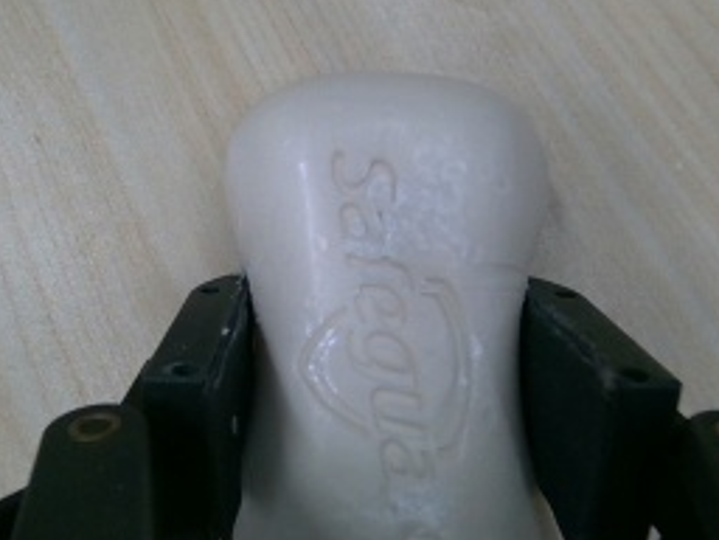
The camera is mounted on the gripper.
Operator: What's the depth to the soap bar @ (386, 361) in centimetres? A rough figure will do.
Robot: 7
Operator: What depth does the camera see the spot at pixel (279, 462) at in centimetres? A rough figure will do.
Robot: 7
Operator: Can you estimate how far the soap bar @ (386, 361) is from the spot at pixel (619, 341) in centimetres? A rough figure will do.
Robot: 3
Operator: How far would I have to move to get from the spot at pixel (279, 462) to the spot at pixel (77, 310) in a straight line in centimetres? A rough figure will do.
Robot: 6
Operator: Looking at this photo, what's the depth of the spot at pixel (619, 341) in centimetres? A rough figure will do.
Robot: 7
Operator: How far does the camera sit from the spot at pixel (349, 147) in centimetres? A rough figure will do.
Robot: 8
